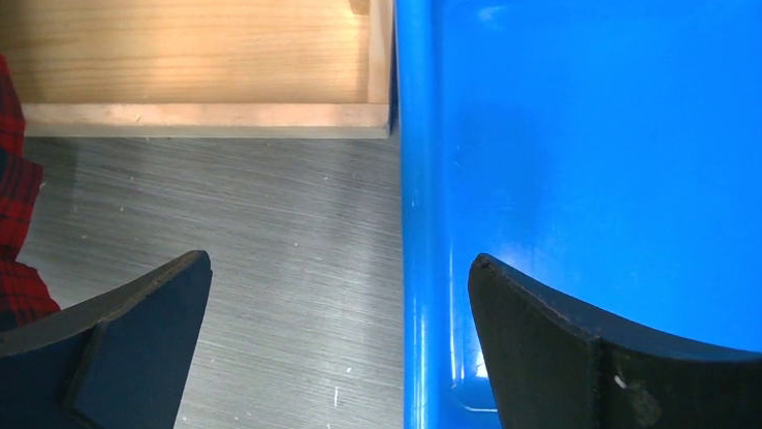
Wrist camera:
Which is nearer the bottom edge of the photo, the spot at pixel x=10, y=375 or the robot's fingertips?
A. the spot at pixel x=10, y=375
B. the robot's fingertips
A
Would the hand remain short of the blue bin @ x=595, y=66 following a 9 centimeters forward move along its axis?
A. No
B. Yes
B
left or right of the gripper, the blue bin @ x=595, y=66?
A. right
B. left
A
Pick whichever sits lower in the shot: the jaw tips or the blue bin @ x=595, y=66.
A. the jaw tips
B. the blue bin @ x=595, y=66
A
